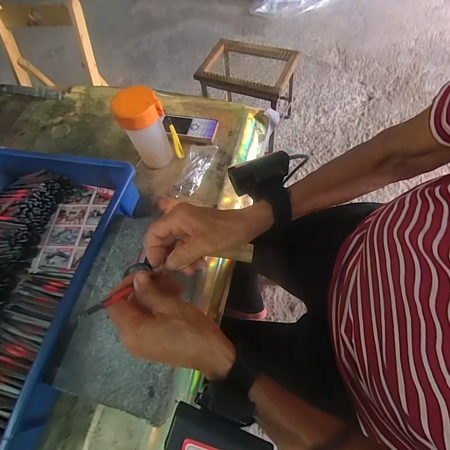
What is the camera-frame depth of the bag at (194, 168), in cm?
48.4
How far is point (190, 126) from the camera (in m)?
0.521
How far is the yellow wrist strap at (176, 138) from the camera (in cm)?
46.9
